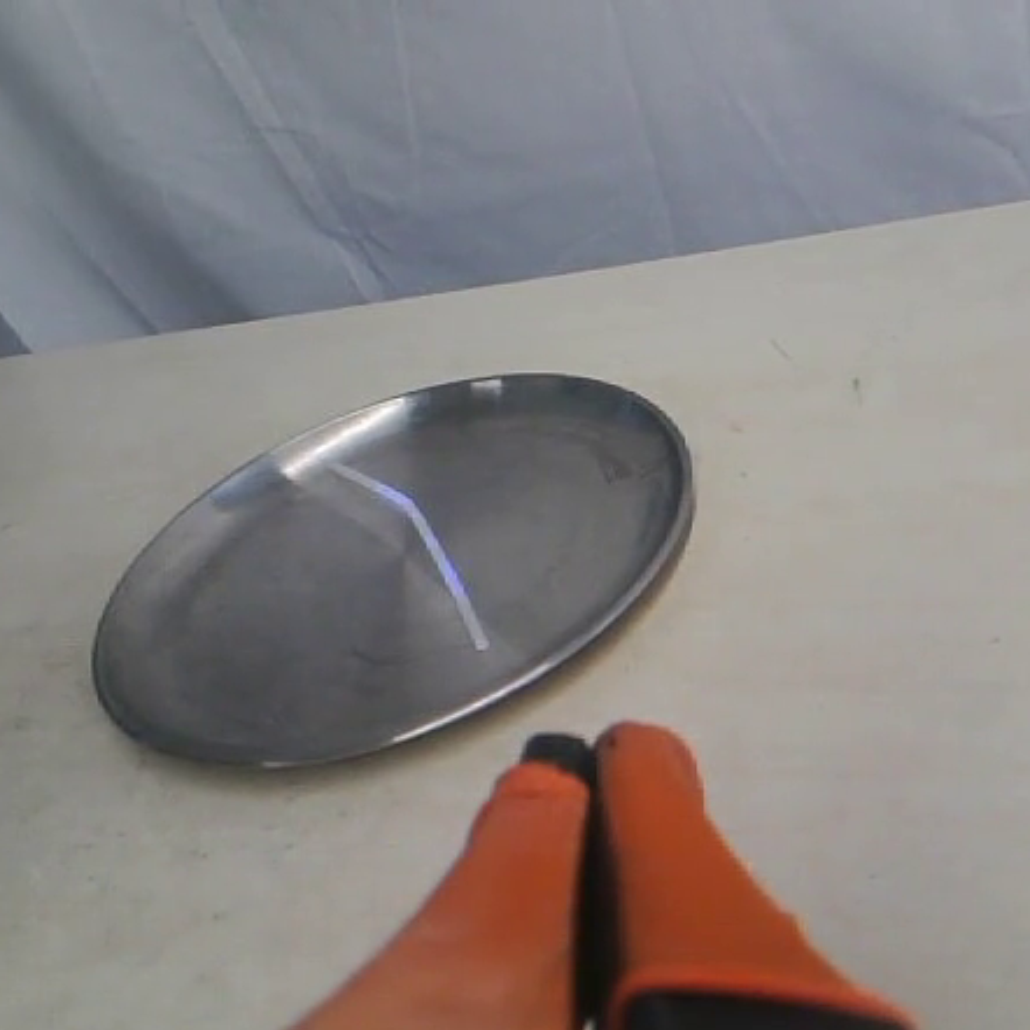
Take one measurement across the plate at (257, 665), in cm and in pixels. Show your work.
Real size ≈ 25.5 cm
Edge pixels: (104, 703), (683, 440)
Apparent size = √((683 - 104)² + (703 - 440)²) = 636 px
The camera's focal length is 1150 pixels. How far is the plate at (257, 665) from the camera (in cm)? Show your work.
Depth = focal length · real size / apparent size = 1150 · 25.5 / 636 = 46.1 cm
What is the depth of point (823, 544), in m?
0.43
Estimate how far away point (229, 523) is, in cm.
55.1
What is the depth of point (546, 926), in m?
0.08
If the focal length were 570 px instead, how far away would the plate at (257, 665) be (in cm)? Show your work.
Depth = focal length · real size / apparent size = 570 · 25.5 / 636 = 22.9 cm
